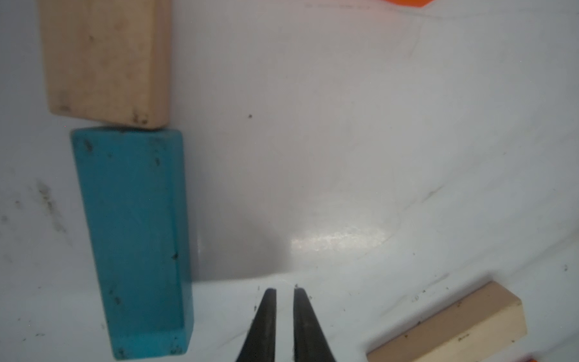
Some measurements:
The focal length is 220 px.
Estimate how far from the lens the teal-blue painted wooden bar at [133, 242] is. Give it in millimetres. Approximately 78 mm.
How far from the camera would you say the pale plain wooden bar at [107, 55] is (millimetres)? Roughly 62 mm.
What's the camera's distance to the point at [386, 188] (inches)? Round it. It's about 4 in away.
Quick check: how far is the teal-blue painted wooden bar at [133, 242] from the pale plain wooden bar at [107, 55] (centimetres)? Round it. Best guess: 6 cm.
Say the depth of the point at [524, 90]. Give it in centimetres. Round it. Around 10 cm.
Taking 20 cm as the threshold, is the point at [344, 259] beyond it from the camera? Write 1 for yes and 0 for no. 0
